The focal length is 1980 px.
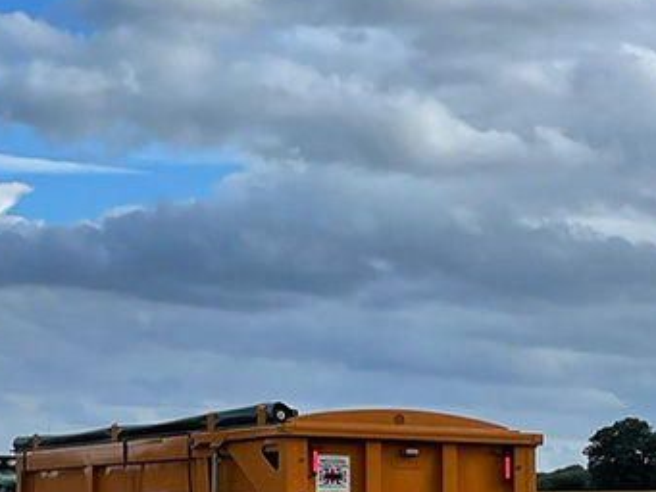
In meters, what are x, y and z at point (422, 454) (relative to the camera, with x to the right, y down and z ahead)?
(0.81, 1.82, 17.47)

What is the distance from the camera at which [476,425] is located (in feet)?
58.2

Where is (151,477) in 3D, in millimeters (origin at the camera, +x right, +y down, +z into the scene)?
(-1655, 2171, 18488)

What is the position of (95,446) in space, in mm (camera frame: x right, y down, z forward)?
(-2301, 1993, 19510)

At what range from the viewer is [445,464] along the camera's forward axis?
1752 centimetres

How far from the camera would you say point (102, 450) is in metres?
19.3

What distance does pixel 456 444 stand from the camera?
57.8 feet

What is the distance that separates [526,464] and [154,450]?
11.2 feet

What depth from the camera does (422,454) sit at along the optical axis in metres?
17.5

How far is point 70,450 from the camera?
20.0 meters

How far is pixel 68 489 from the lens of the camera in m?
20.0

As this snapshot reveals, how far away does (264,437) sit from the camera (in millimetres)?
16824

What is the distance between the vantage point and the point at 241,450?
1718 centimetres
